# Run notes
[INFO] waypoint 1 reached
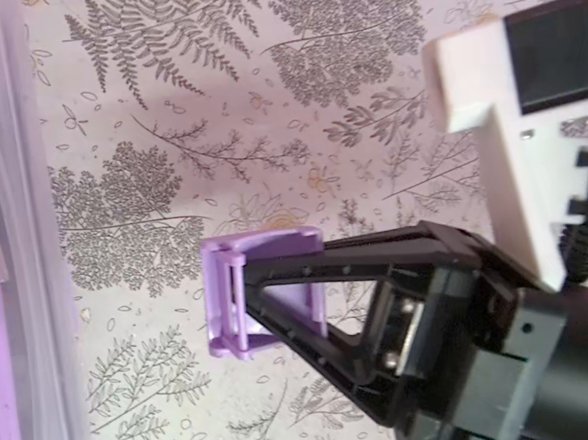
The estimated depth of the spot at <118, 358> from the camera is 0.297 meters.
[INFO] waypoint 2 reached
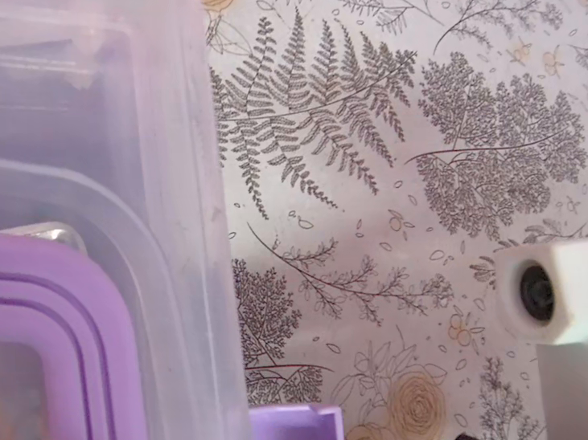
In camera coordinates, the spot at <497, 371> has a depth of 0.346 meters.
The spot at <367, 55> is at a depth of 0.332 meters.
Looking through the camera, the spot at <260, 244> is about 0.268 meters away.
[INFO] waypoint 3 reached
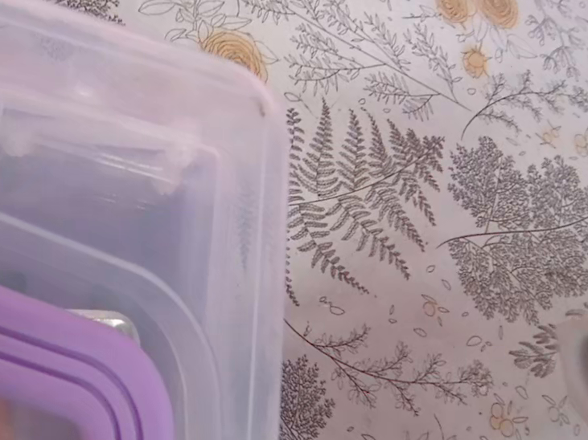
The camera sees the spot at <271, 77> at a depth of 0.304 meters.
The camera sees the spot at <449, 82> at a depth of 0.377 meters.
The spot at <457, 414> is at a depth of 0.310 meters.
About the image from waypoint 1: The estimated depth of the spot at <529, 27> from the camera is 0.206 meters.
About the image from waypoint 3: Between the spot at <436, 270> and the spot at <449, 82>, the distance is 0.117 meters.
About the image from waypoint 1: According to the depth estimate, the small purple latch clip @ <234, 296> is 0.228 meters from the camera.
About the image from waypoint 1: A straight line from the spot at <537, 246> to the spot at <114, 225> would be 0.212 meters long.
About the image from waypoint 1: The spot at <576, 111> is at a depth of 0.207 meters.
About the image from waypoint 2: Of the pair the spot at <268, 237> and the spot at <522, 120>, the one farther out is the spot at <522, 120>.
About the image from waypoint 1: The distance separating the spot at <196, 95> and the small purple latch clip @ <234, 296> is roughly 0.175 meters.
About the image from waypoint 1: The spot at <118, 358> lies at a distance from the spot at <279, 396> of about 0.113 meters.
